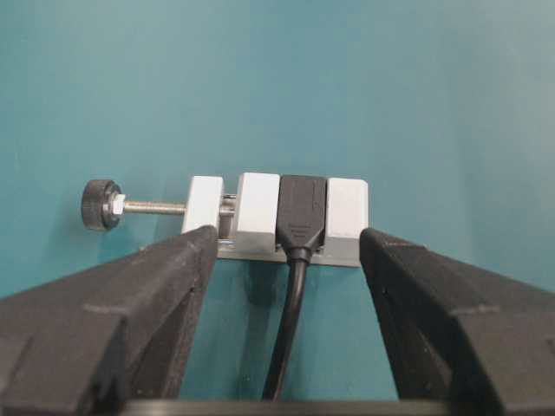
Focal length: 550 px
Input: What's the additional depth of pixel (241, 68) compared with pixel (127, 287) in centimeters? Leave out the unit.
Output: 15.1
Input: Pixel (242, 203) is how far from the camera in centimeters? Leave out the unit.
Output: 17.3
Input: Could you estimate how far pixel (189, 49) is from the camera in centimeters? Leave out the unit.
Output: 24.9
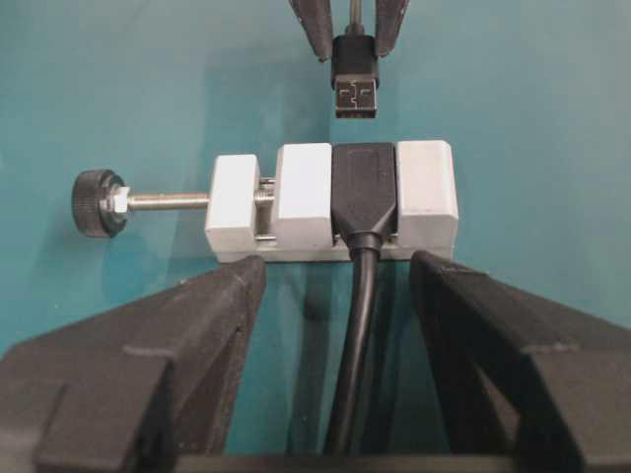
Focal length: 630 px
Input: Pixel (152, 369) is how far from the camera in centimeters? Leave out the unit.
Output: 7.5
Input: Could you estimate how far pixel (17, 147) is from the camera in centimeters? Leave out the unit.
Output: 19.4
